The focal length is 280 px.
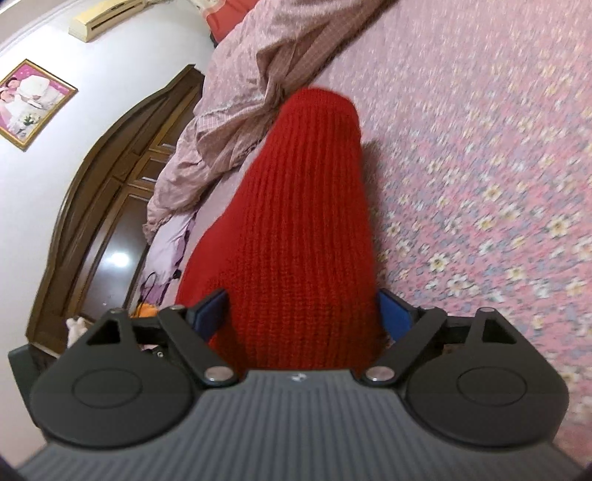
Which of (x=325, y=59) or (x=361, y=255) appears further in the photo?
(x=325, y=59)

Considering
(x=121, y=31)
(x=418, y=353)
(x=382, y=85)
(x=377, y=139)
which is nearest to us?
(x=418, y=353)

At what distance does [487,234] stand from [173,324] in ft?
0.478

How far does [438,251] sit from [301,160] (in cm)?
10.1

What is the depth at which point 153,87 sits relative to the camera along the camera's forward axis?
1.588 m

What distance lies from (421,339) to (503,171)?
4.52 inches

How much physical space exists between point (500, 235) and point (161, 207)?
1.111 meters

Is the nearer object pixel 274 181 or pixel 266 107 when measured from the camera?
pixel 274 181

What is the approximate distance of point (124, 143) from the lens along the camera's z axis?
4.366 feet

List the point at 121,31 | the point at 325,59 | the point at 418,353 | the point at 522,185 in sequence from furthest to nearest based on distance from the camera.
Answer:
the point at 121,31
the point at 325,59
the point at 522,185
the point at 418,353

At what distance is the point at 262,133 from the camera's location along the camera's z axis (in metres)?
0.614

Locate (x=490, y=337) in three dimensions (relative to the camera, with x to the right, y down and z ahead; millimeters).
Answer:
(64, 36, 70)

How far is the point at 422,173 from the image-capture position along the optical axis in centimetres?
17.6

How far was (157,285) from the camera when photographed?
0.822 meters

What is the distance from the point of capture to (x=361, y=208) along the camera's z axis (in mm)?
174

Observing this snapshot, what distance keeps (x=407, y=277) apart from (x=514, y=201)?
0.076 m

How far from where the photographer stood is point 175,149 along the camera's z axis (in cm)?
143.3

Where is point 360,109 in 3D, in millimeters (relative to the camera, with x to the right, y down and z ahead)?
(71, -142, 301)

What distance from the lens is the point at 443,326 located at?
0.256 ft

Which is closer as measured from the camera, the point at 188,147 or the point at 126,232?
the point at 188,147

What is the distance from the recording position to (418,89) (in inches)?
8.66

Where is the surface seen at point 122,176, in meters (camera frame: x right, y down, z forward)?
(-0.987, -0.290, 1.286)

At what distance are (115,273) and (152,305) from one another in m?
0.469
